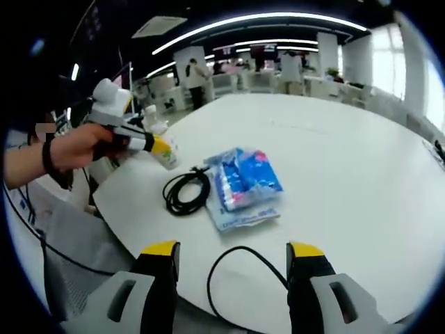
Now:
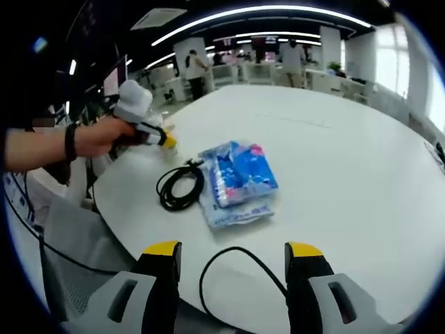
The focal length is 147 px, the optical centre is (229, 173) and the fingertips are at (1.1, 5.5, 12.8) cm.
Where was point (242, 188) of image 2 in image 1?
[249, 192]
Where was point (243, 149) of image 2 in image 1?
[248, 156]
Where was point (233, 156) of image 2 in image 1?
[239, 162]
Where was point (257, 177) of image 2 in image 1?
[262, 181]
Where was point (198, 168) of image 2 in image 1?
[204, 174]
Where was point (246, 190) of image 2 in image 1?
[252, 194]
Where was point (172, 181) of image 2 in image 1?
[178, 187]
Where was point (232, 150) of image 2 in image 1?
[237, 156]
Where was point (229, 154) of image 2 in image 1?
[234, 160]
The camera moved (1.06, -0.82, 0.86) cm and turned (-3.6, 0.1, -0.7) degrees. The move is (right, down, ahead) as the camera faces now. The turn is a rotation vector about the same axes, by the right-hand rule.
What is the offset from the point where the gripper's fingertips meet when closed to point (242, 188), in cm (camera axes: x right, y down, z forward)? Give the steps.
In image 1: (249, 192)
Lens distortion: small
With the camera's turn undone = (249, 192) rotated by (3.6, -0.1, 0.7) degrees = (248, 183)
Parallax in x = 248 - 242 = 6 px, too small to triangulate
Depth ≈ 22.7 cm
Right of the camera ≈ 2.2 cm
Down from the camera ≈ 2.4 cm
From the fingertips = (right, down, depth) - fingertips = (2.2, 2.4, 22.7) - (1.1, 5.5, 12.8) = (1.1, -3.1, 9.9) cm
Between the fingers? no
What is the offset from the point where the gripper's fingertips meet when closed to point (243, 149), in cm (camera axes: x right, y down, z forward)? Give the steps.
In image 1: (248, 156)
Lens distortion: small
With the camera's turn undone = (248, 156) rotated by (3.6, -0.1, 0.7) degrees = (248, 147)
Parallax in x = 248 - 243 = 5 px, too small to triangulate
Depth ≈ 31.4 cm
Right of the camera ≈ 3.2 cm
Down from the camera ≈ -5.1 cm
From the fingertips = (right, down, depth) - fingertips = (3.2, -5.1, 31.4) - (1.1, 5.5, 12.8) = (2.1, -10.6, 18.6) cm
Between the fingers? no
